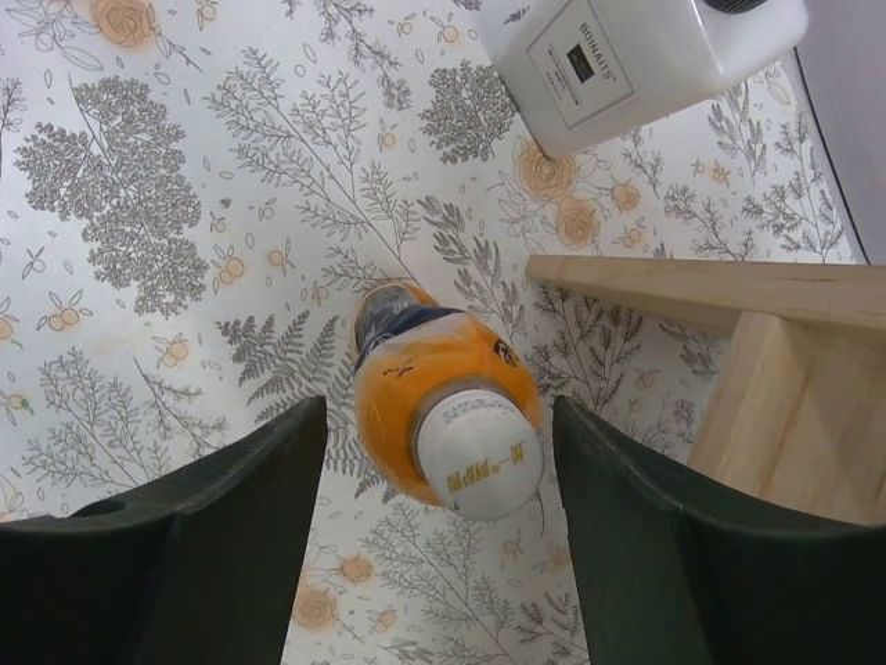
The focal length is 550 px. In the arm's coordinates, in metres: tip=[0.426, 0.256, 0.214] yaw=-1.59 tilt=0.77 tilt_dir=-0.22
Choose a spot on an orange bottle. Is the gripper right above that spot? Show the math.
Orange bottle: pixel (445, 394)
Where the gripper would land: (438, 408)
Error right in the image: about 0.002 m
Error up in the image: about 0.004 m
Image right, in the arm's axes = (cos(yaw), sin(yaw)) = (cos(-1.59), sin(-1.59)) = (-0.019, -1.000)
Image up, in the arm's axes = (-sin(yaw), cos(yaw)) = (1.000, -0.019)
Move = error right * image right + error up * image up = 0.002 * (-0.019, -1.000) + 0.004 * (1.000, -0.019) = (0.004, -0.002) m
Goal = tip + move = (0.426, 0.256) + (0.004, -0.002) = (0.430, 0.254) m
Length of the move = sqrt(0.004^2 + (-0.002)^2) = 0.004 m
Lined up (within 0.02 m)? 0.004 < 0.02, so yes
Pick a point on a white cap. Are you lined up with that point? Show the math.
White cap: pixel (478, 449)
Where the gripper would land: (438, 408)
Error right in the image: about 0.006 m
Error up in the image: about -0.005 m
Image right, in the arm's axes = (cos(yaw), sin(yaw)) = (cos(-1.59), sin(-1.59)) = (-0.019, -1.000)
Image up, in the arm's axes = (-sin(yaw), cos(yaw)) = (1.000, -0.019)
Move = error right * image right + error up * image up = 0.006 * (-0.019, -1.000) + (-0.005) * (1.000, -0.019) = (-0.005, -0.006) m
Goal = tip + move = (0.426, 0.256) + (-0.005, -0.006) = (0.421, 0.250) m
Length of the move = sqrt((-0.005)^2 + (-0.006)^2) = 0.008 m
Lined up (within 0.02 m)? 0.008 < 0.02, so yes
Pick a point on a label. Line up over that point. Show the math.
Label: pixel (573, 56)
Where the gripper would land: (438, 408)
Error right in the image: about 0.080 m
Error up in the image: about 0.136 m
Image right, in the arm's axes = (cos(yaw), sin(yaw)) = (cos(-1.59), sin(-1.59)) = (-0.019, -1.000)
Image up, in the arm's axes = (-sin(yaw), cos(yaw)) = (1.000, -0.019)
Move = error right * image right + error up * image up = 0.080 * (-0.019, -1.000) + 0.136 * (1.000, -0.019) = (0.134, -0.083) m
Goal = tip + move = (0.426, 0.256) + (0.134, -0.083) = (0.560, 0.173) m
Length of the move = sqrt(0.134^2 + (-0.083)^2) = 0.158 m
Lined up before the move (within 0.02 m)? 0.158 >= 0.02, so no
